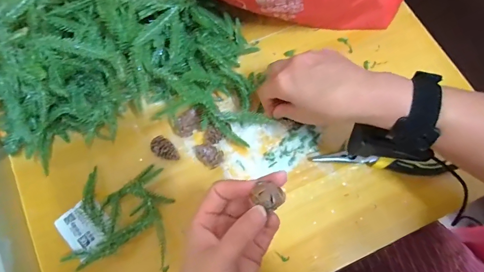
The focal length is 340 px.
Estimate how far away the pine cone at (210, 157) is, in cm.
38.9
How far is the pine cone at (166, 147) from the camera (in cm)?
39.0
